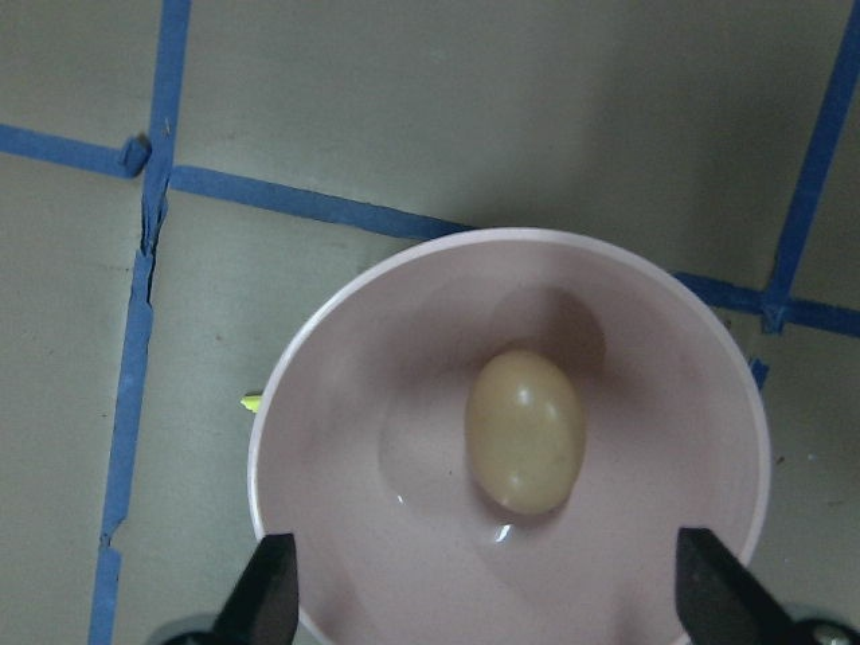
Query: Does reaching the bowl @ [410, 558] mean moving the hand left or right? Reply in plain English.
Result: Left, as far as I can tell.
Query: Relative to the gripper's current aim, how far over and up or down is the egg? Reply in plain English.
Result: 19 mm to the right and 23 mm up should do it.
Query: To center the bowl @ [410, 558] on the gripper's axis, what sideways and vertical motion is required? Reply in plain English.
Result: The in-plane displacement from the gripper axis to the bowl @ [410, 558] amounts to 21 mm to the left and 38 mm down.
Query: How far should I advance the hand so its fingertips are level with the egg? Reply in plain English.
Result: 54 mm forward.
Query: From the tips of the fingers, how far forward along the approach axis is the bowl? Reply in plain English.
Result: About 70 mm along the axis.
